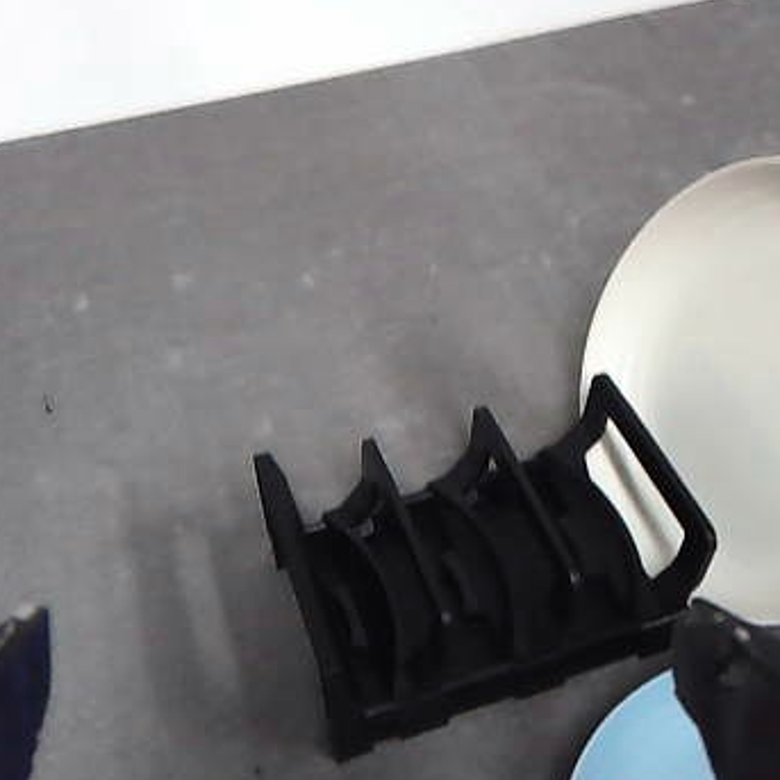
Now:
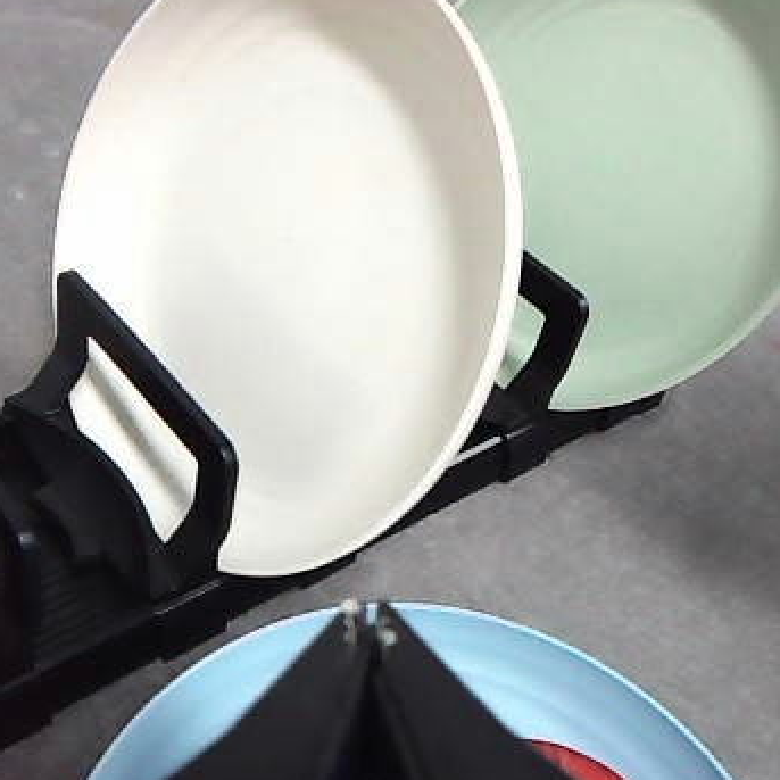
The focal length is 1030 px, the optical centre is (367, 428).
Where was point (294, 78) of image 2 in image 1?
out of view
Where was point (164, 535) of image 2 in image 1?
[651, 573]
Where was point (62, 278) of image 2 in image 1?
[597, 378]
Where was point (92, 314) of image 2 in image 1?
[615, 406]
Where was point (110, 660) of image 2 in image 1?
[605, 652]
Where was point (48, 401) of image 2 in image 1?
[572, 456]
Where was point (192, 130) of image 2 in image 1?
[707, 270]
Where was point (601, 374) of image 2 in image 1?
out of view
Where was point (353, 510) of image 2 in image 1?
out of view
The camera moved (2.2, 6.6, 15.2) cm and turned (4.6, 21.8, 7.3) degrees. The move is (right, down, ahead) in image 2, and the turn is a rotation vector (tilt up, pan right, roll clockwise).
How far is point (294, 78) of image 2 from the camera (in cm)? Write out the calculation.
Match in image 1: out of view, so can't triangulate
Depth by eye ≈ 34.6 cm
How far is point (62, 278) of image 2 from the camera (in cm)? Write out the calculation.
Match in image 1: (597, 378)
Lens distortion: small
With the camera's turn undone = (597, 378) rotated by (-4.6, -21.8, -7.3) degrees = (198, 458)
Shift in y = 458 - 278 = 180 px
Pixels from centre = 458 - 428 = 30 px
Depth = (focal length · move down - pixels from centre · move ahead) / shift = (1030 · 6.6 - 30 · 15.2) / 180 = (6798 - 456) / 180 = 6342 / 180 = 35.2 cm
